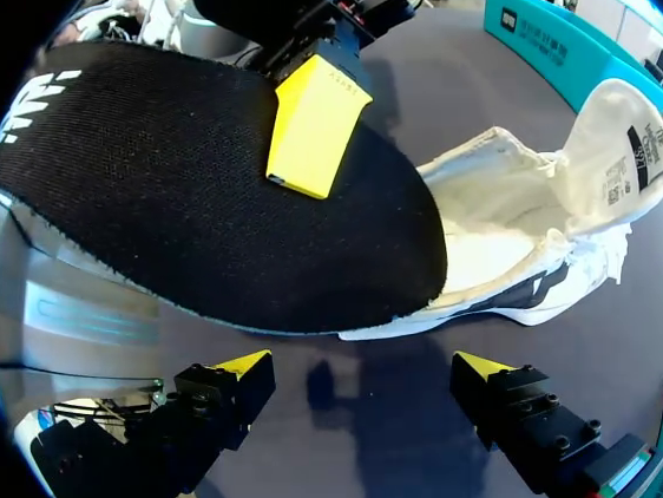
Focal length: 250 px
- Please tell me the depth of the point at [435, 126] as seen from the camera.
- 24.1 centimeters
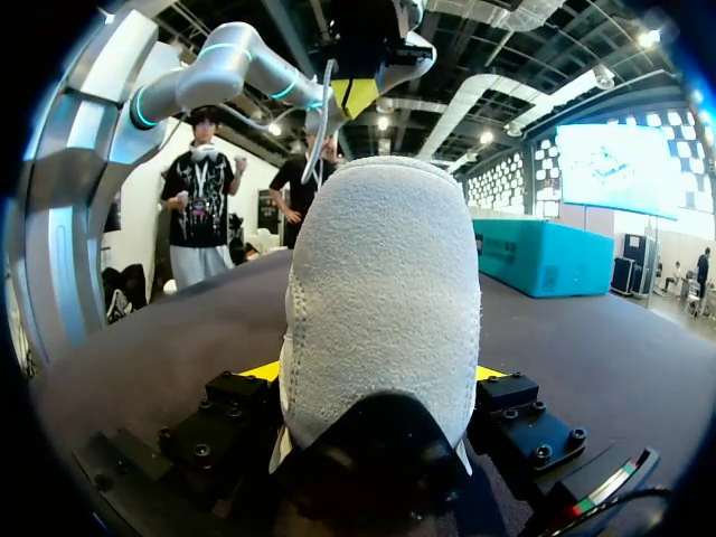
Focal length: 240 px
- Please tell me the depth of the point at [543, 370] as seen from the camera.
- 15.3 centimeters
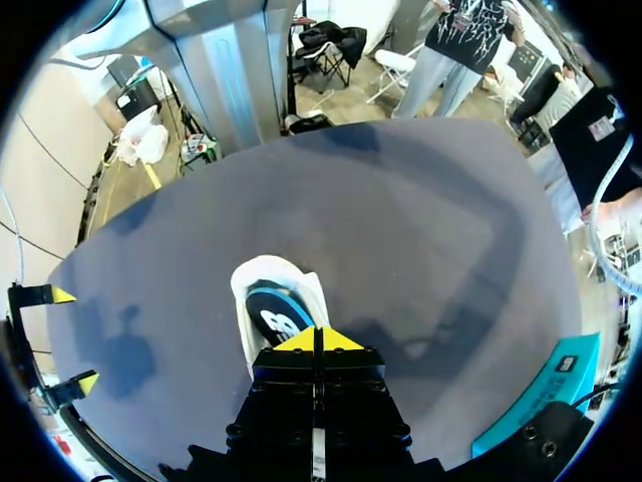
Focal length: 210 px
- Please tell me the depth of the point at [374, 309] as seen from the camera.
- 25.2 centimeters
